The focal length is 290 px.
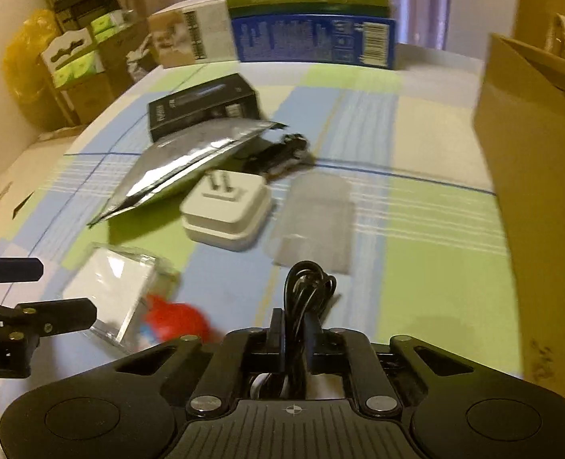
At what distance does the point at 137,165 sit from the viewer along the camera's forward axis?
254 millimetres

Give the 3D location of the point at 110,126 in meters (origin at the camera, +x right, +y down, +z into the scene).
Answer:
(-0.285, -0.174, 0.418)

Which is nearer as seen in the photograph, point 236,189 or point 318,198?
point 236,189

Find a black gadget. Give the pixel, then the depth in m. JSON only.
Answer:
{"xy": [284, 153], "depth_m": 0.276}

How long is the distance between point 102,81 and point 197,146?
41.68 inches

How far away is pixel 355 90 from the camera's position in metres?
0.380

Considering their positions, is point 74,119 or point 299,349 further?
point 74,119

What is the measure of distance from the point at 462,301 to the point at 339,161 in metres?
0.172

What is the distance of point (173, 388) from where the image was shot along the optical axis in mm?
64

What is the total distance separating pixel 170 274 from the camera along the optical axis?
8.64 inches

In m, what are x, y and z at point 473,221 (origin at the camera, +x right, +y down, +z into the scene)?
(0.164, -0.009, 0.220)

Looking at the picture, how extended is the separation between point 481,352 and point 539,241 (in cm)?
8.5

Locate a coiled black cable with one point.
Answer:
[308,285]

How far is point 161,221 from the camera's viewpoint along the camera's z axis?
0.854 feet

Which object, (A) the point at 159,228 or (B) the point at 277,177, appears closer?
(A) the point at 159,228

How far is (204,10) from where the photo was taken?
0.430 m

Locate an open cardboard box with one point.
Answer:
[550,193]

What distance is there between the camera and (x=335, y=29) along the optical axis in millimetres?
400

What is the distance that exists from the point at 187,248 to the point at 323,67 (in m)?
0.380

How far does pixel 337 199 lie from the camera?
0.252 metres
